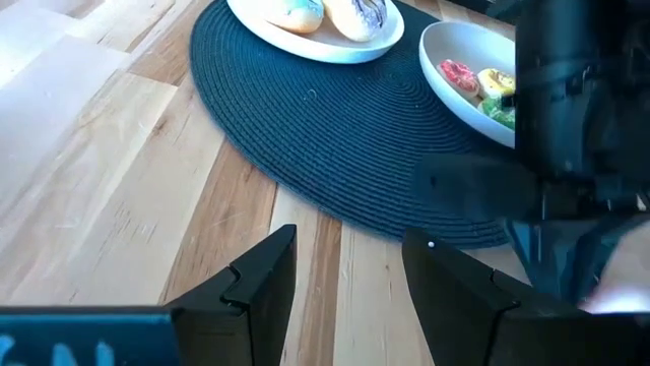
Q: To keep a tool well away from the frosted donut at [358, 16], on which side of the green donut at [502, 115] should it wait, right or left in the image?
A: right
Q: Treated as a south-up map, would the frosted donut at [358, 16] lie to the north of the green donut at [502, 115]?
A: no
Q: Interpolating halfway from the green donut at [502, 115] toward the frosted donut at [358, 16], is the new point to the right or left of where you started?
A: left
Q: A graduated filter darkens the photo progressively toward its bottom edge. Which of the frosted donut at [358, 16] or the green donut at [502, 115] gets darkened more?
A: the green donut
